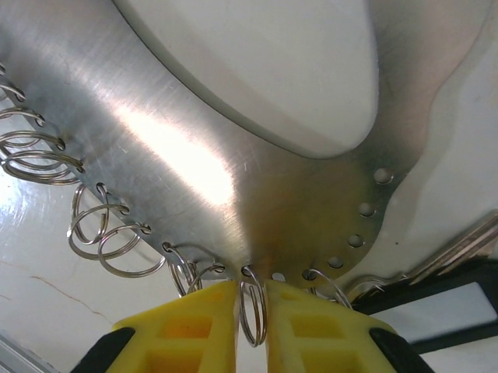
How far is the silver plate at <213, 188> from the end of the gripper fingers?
3.5 cm

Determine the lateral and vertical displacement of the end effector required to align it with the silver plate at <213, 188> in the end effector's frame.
left 1.1 cm, then up 3.1 cm

